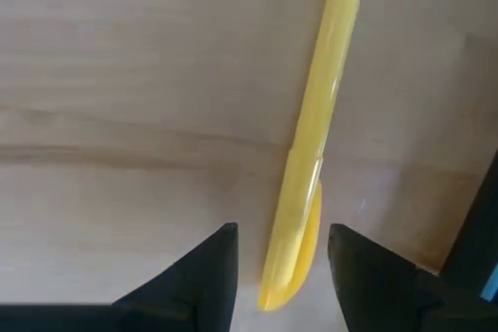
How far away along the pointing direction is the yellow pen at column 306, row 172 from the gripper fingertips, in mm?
12 mm
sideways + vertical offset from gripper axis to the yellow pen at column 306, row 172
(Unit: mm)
right by 7 mm, then up by 18 mm
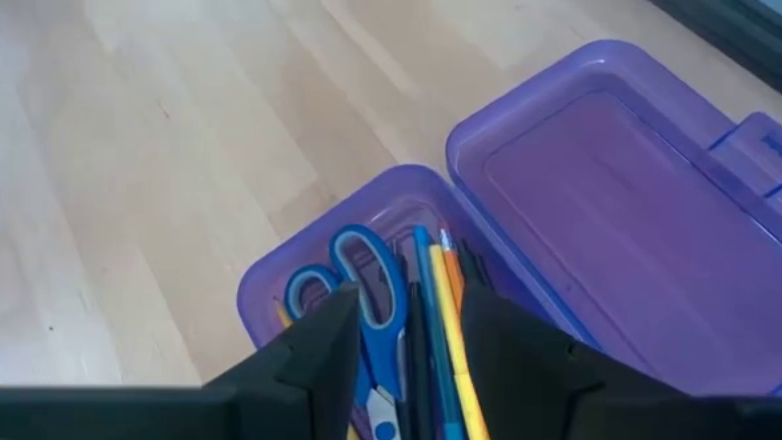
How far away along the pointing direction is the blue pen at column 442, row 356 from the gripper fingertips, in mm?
104 mm
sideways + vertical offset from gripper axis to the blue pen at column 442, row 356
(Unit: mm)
right by 28 mm, then down by 88 mm
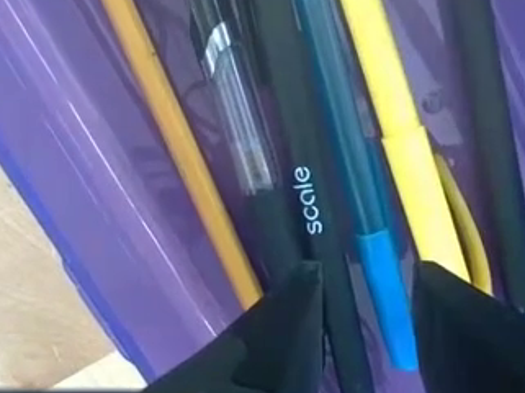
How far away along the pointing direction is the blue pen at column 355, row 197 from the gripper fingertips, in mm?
39 mm
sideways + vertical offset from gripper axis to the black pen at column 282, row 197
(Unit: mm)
left by 19 mm, then up by 10 mm
